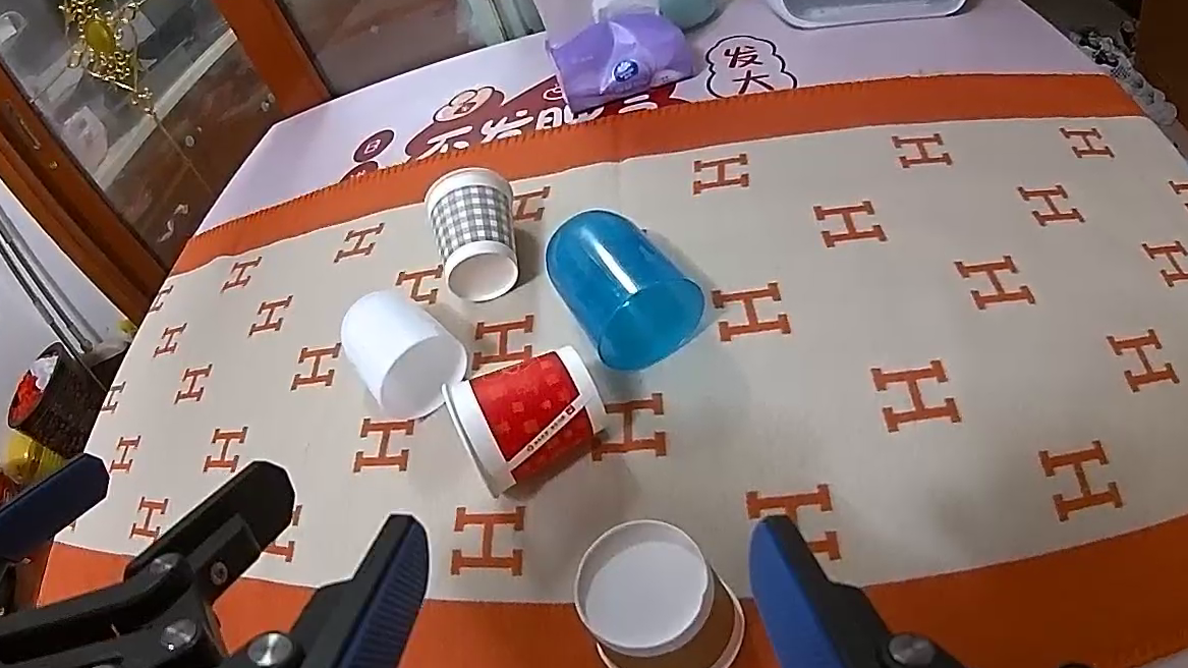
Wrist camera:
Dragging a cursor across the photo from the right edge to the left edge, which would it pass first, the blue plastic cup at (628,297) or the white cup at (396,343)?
the blue plastic cup
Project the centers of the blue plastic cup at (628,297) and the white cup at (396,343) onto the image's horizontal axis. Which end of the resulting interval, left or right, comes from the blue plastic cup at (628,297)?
right
